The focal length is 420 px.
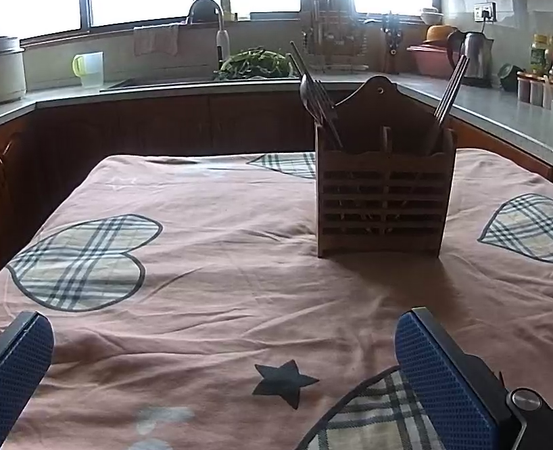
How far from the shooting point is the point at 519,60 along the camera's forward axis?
1.398 metres

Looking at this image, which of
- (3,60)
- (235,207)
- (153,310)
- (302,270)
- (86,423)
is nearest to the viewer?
(86,423)

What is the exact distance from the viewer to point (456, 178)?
66.9 centimetres

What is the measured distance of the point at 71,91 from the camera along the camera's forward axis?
161.6 cm

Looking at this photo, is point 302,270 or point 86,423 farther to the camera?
point 302,270

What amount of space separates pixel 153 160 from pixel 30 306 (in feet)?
1.567

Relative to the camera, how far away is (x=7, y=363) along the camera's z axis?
78mm

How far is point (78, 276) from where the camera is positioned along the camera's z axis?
0.394 m

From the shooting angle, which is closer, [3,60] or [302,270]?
[302,270]

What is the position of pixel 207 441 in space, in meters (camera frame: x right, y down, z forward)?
(-0.039, 0.137, 0.236)

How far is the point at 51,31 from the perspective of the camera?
195.1 cm

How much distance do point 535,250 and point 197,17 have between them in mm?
1864

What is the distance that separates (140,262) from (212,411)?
21.4cm

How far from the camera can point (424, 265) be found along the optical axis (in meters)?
0.427

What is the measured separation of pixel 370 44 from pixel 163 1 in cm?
113.0

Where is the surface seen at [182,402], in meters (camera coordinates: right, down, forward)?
(-0.061, 0.123, 0.263)

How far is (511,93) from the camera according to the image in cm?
136.1

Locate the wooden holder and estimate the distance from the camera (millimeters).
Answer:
(383, 195), 423 millimeters
